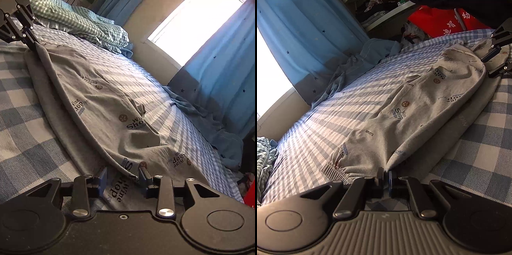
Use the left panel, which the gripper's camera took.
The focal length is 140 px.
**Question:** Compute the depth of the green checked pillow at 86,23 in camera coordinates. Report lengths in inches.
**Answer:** About 26.7in.

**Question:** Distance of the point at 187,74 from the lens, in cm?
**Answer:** About 126.3cm.

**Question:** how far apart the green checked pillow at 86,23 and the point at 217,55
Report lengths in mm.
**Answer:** About 1196mm.

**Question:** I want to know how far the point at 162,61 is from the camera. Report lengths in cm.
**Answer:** About 132.4cm.

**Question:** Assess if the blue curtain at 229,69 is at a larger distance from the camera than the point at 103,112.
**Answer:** Yep.

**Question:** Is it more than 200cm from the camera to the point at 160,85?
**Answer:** Nope.

